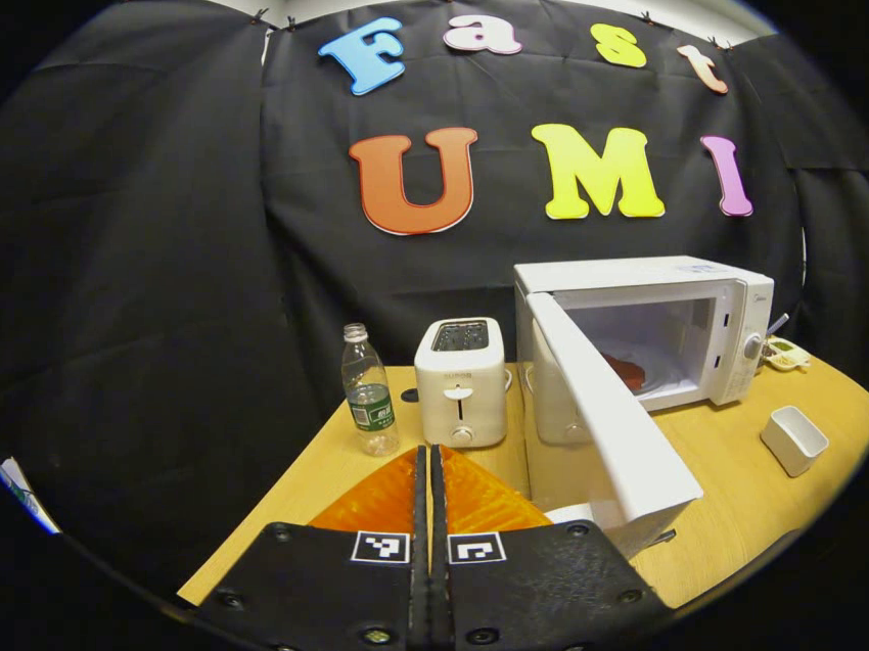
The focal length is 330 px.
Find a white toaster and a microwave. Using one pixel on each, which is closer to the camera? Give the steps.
White toaster: pixel (460, 353), depth: about 41.1 cm
Microwave: pixel (641, 327), depth: about 55.1 cm
Depths: 41.1 < 55.1
Answer: white toaster
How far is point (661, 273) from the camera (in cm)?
39.5
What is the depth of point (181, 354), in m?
0.51
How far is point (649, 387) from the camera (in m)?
0.42
